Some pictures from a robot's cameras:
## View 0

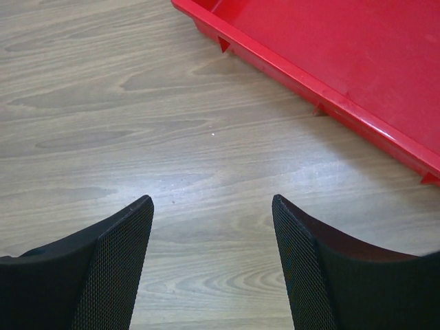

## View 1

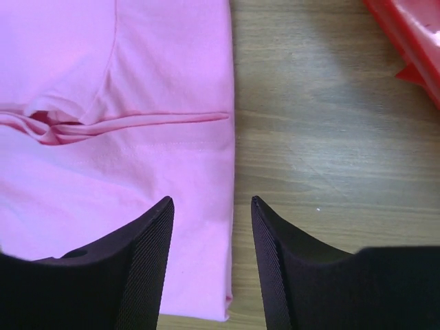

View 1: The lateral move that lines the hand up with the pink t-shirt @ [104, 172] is 83 millimetres left.
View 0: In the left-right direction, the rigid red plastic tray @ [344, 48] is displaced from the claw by 166 millimetres right.
